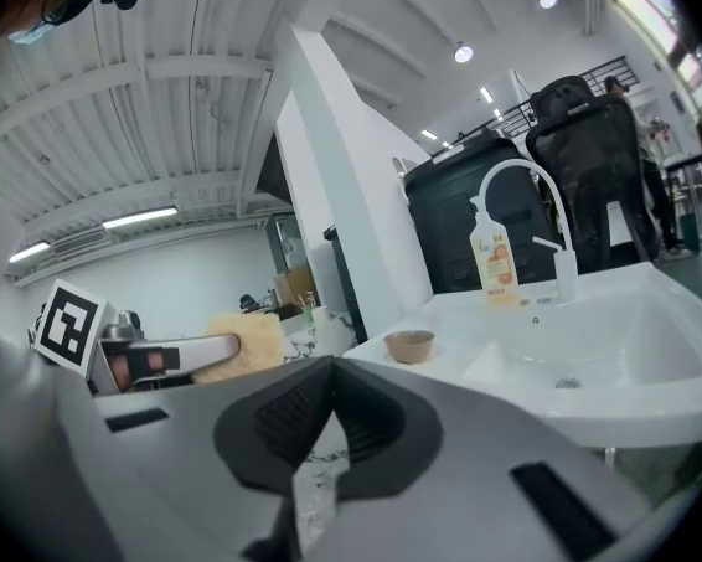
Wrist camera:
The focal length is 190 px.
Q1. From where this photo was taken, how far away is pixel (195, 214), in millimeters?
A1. ~2763 millimeters.

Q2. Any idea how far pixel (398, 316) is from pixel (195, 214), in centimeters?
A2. ~401.4 centimeters.

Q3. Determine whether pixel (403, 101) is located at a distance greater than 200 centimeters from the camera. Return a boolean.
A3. True

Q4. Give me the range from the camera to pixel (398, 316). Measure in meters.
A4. ~0.641 meters.

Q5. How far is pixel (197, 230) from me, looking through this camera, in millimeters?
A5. ~2918 millimeters.

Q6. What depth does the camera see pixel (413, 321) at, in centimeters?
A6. ~56.4 centimeters.

